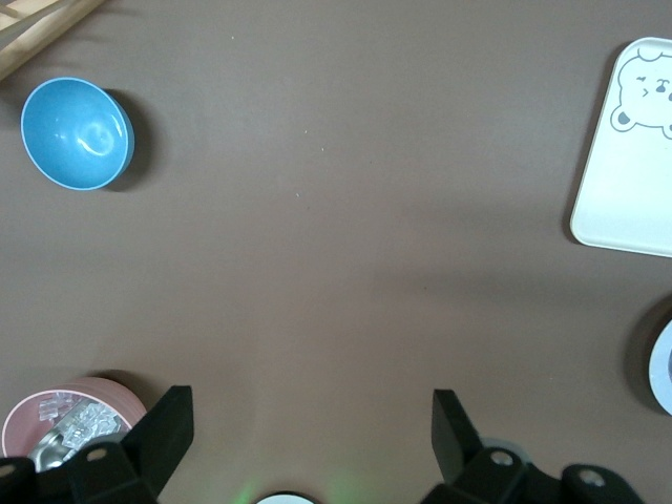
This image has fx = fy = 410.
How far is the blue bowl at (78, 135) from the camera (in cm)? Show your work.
Physical size ≈ 13.2 cm
Edges: (40, 169), (111, 97)
Size in pixels = √((111 - 40)² + (169 - 97)²) = 101 px
Distance from the camera = focal length × physical size / size in pixels = 410 × 13.2 / 101 = 53.6 cm
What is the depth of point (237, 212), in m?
0.58
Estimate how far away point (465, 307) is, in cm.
60.1
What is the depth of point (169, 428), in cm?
13.0
